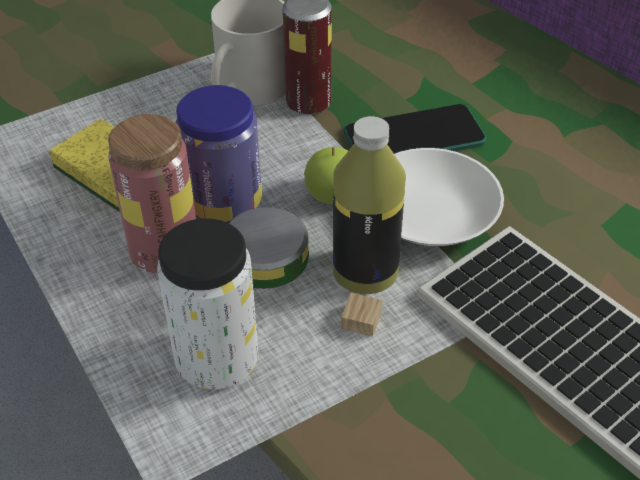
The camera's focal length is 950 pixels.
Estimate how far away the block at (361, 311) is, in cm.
89.9
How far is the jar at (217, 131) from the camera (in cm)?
95.7
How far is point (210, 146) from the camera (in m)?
0.91
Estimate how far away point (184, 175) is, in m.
0.87
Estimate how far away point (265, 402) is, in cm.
82.9
